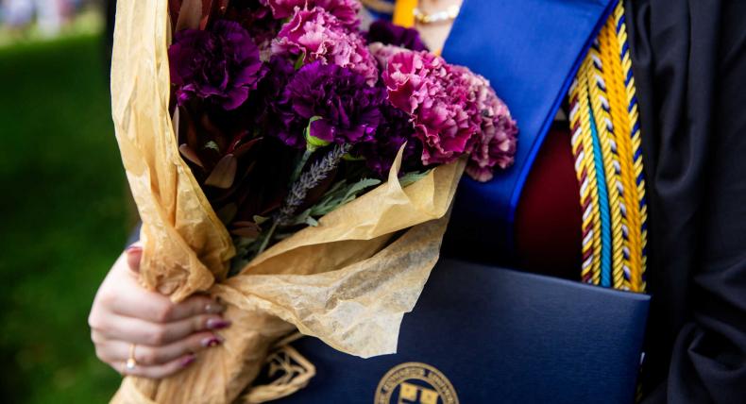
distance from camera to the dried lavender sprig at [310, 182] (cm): 65.4
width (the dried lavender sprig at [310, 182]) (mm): 13
